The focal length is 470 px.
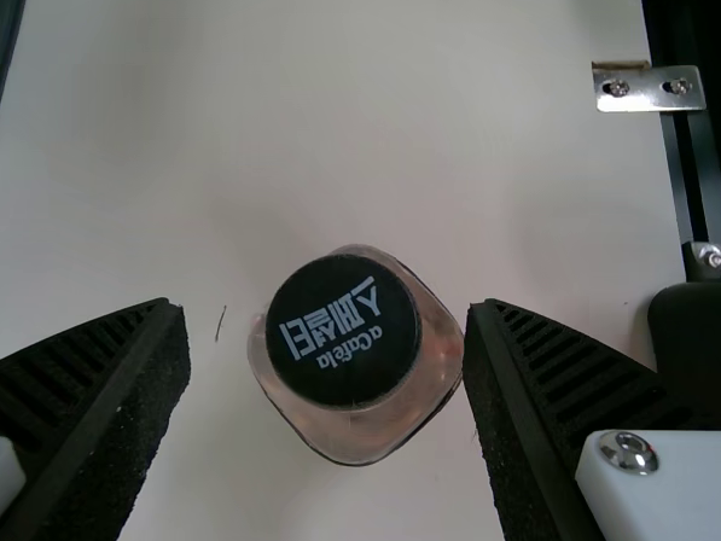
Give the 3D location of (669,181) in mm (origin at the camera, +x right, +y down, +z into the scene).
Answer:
(196, -56, 296)

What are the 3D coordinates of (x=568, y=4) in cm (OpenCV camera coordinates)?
(14.8, -19.0, 33.3)

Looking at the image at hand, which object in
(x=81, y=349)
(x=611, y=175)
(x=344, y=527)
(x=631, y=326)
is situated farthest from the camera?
(x=611, y=175)

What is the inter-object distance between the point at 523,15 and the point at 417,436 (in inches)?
11.63

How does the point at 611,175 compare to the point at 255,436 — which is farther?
the point at 611,175

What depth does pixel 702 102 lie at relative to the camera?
310mm

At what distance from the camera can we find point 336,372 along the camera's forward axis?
0.370ft

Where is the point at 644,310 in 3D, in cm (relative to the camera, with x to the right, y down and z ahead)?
(16.7, 2.4, 27.7)

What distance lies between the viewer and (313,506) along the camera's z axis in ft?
0.846

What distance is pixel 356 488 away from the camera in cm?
25.9

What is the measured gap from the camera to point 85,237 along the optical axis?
11.95 inches

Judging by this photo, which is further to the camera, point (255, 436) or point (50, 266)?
point (50, 266)

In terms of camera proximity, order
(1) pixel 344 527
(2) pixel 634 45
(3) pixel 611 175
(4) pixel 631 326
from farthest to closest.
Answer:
(2) pixel 634 45, (3) pixel 611 175, (4) pixel 631 326, (1) pixel 344 527

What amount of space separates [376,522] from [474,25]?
12.89 inches

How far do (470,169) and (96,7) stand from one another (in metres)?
0.305

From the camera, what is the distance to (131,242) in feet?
0.988

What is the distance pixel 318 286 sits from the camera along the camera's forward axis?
0.387 ft

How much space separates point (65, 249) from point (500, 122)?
0.972ft

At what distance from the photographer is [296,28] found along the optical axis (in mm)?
337

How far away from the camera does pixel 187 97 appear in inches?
12.86

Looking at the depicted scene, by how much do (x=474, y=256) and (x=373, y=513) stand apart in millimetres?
158

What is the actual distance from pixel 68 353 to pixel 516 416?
0.087m

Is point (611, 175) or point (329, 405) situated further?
point (611, 175)
